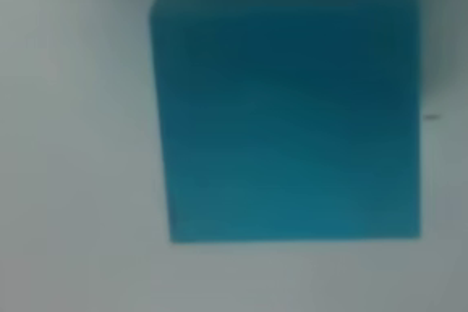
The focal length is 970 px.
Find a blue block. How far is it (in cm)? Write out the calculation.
Location: (284, 31)
Edge pixels: (158, 89), (418, 80)
Size in the image = √((418 - 158)² + (89 - 80)²) = 260 px
Real size ≈ 3.9 cm
Depth = focal length × real size / size in the image = 970 × 3.9 / 260 = 14.6 cm
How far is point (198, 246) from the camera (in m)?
0.205
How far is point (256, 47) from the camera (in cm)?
14.5
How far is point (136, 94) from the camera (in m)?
0.193
